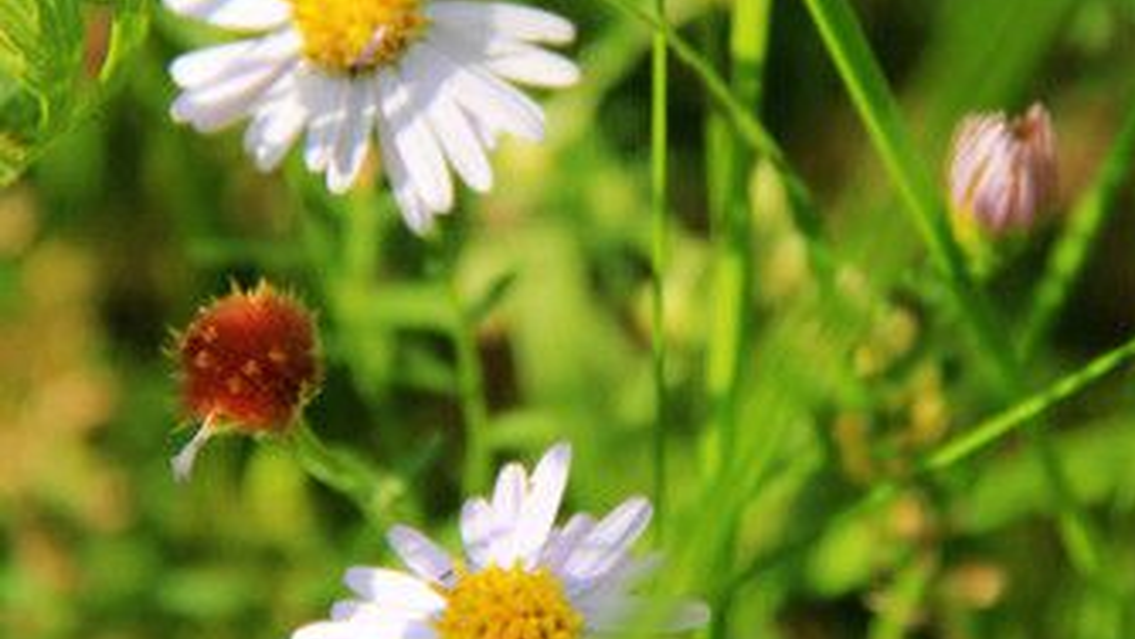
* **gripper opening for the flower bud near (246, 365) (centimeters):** 1.0
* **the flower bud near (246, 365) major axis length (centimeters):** 1.5
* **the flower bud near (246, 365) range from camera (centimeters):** 27.5
